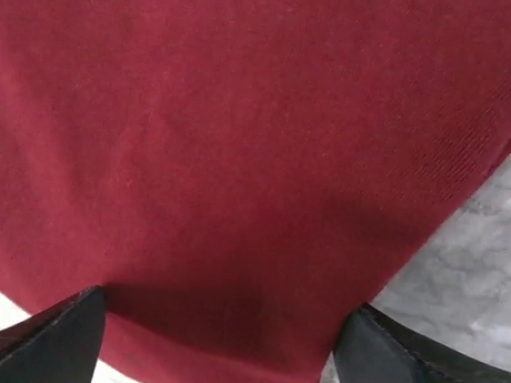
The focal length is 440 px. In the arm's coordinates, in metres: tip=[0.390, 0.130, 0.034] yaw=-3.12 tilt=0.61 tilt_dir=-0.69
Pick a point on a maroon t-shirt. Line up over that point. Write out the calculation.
Maroon t-shirt: at (233, 152)
Where the gripper would land: (215, 298)
Error right in the picture ≈ 0.008 m
Error up in the picture ≈ 0.052 m
Picture right, in the arm's axes = (cos(yaw), sin(yaw)) = (cos(-3.12), sin(-3.12)) = (-1.000, -0.022)
Picture up, in the arm's axes = (-sin(yaw), cos(yaw)) = (0.022, -1.000)
Move = error right × picture right + error up × picture up = 0.008 × (-1.000, -0.022) + 0.052 × (0.022, -1.000) = (-0.007, -0.052) m
Target = tip + move = (0.390, 0.130) + (-0.007, -0.052) = (0.383, 0.078) m
Distance to move = √((-0.007)² + (-0.052)²) = 0.052 m
Already lined up (within 0.02 m)? 0.052 ≥ 0.02, so no
